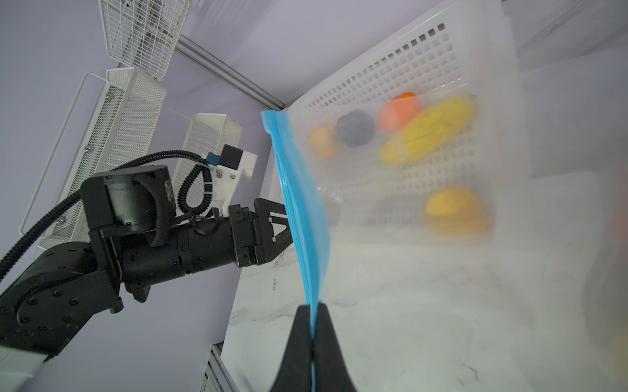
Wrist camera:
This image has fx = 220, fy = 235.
depth of the spot at pixel (448, 244)
Answer in meters. -> 0.274 m
Find the distance between the spot at pixel (472, 146) and the camera. Answer in meters. -> 0.281 m
distance from camera to the spot at pixel (237, 290)? Answer in meters. -> 0.629 m
Need to know if the spot at pixel (158, 210) is further from the camera than the spot at pixel (152, 113). Answer yes or no. -> no
Pick the farther one: the spot at pixel (93, 44) or the spot at pixel (165, 67). -> the spot at pixel (93, 44)
Based on this photo, what's the distance between the spot at pixel (448, 244) and the spot at pixel (152, 113)? Answer in meters. -> 0.560 m
